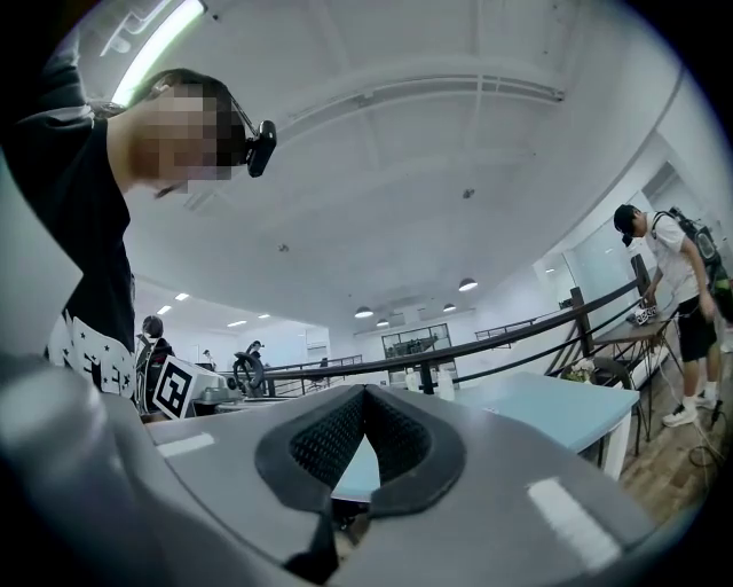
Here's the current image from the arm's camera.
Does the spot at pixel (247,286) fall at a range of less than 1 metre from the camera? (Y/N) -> N.
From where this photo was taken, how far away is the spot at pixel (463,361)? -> It's about 709.8 centimetres away.
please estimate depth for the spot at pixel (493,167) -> It's roughly 230.3 centimetres from the lens.
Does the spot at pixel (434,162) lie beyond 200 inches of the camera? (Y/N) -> N.
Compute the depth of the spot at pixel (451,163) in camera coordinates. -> Its depth is about 228.7 centimetres.
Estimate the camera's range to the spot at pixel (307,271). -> It's about 462.0 centimetres away.
